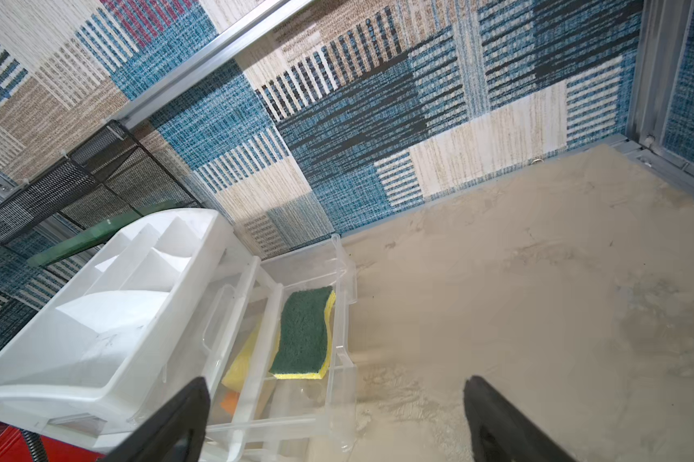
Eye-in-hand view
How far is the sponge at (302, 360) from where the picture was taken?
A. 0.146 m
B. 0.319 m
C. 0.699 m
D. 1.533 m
B
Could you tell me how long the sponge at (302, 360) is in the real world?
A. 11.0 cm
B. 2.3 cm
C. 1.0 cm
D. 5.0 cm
A
